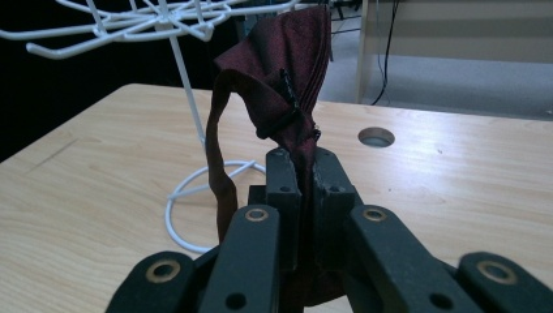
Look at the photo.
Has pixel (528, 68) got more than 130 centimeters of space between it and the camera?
yes
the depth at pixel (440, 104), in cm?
157.9
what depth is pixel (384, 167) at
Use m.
0.350
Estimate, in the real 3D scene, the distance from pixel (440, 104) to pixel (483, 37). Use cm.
44.3
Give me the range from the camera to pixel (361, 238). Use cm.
6.5
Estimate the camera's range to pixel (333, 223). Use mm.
78
